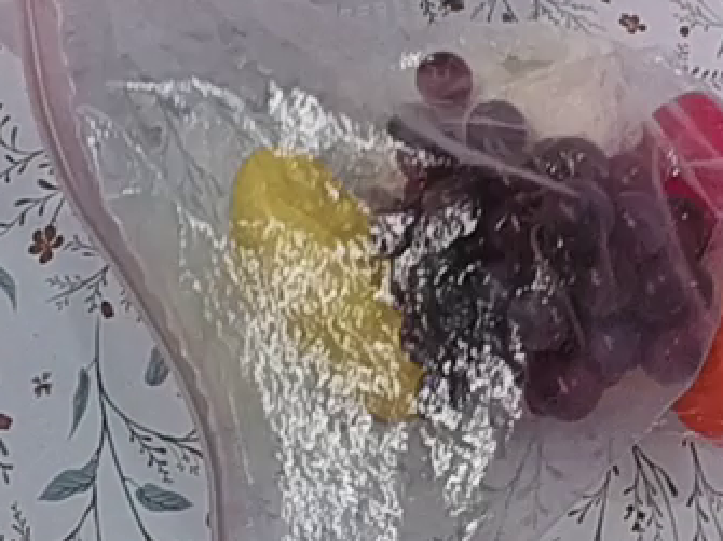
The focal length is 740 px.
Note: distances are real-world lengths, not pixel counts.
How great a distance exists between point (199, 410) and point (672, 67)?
32.4 centimetres

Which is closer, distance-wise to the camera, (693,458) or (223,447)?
(223,447)

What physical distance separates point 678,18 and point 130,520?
0.417m

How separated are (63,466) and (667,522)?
26.8 centimetres

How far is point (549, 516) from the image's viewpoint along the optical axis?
28.7cm

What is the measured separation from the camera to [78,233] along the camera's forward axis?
13.02 inches

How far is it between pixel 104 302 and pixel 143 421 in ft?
0.192

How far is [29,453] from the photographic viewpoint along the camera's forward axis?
289 millimetres

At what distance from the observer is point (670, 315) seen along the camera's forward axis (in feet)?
0.751

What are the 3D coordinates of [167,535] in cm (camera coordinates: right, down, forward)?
(-7.9, 10.9, 28.2)

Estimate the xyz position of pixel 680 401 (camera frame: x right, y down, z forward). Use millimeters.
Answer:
(118, 46, 250)

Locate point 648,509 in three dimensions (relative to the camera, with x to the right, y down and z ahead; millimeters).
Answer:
(130, 104, 300)

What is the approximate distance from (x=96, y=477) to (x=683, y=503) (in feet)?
0.856

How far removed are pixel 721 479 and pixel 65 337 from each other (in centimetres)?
31.0

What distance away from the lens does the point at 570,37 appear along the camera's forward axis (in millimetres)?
400

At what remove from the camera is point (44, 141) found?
330 mm

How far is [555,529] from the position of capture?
0.295 meters

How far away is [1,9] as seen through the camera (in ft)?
0.857

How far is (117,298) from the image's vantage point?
1.049 feet
